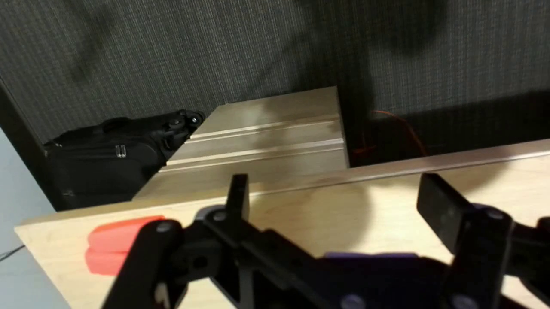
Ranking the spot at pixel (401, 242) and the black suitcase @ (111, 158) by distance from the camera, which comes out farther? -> the black suitcase @ (111, 158)
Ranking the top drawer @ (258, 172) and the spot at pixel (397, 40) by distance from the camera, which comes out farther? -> the spot at pixel (397, 40)
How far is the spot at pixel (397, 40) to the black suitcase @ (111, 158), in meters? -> 0.947 meters
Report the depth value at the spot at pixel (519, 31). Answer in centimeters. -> 93.1 centimeters
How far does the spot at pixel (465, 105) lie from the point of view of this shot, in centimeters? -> 103.1 centimeters
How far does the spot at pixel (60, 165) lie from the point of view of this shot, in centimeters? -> 103.9 centimeters
